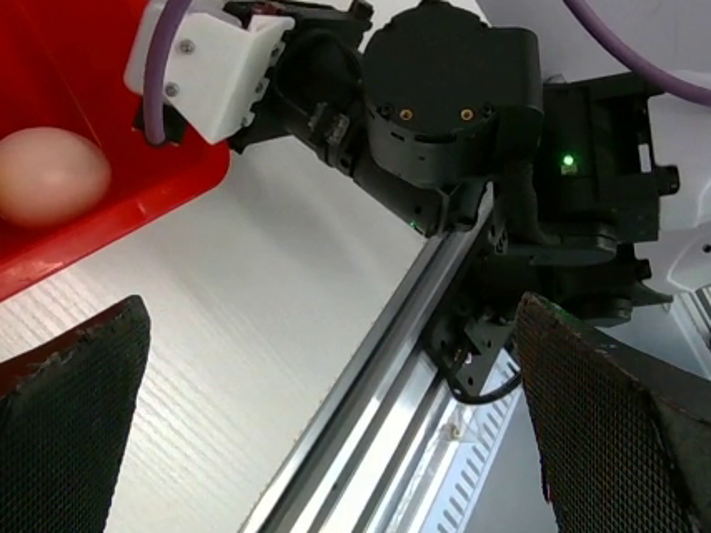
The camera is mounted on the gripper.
<question>Quick one: how much further out is point column 174, row 335 than point column 666, row 192? Spell it out.</question>
<answer>Seven centimetres</answer>
<question>i need the depth for point column 353, row 220
Spell it out.</question>
<answer>Forty-seven centimetres</answer>
<question>Looking at this photo, what's the depth of point column 698, row 137? Spell it out.</question>
<answer>Twenty-eight centimetres</answer>
<question>Between point column 556, row 124 and point column 242, row 485, how much farther out is the latter? Spell it out.</question>
<answer>Eight centimetres</answer>
<question>In this picture, how far from the camera is point column 477, row 428? Spell it out.</question>
<answer>Fifty-one centimetres</answer>
<question>Estimate the true distance between point column 242, row 485 and point column 666, row 192. Spell it out.</question>
<answer>Twenty-six centimetres</answer>
<question>Determine the distance from point column 698, row 137 to point column 353, row 220. Spell it out.</question>
<answer>Twenty-four centimetres</answer>
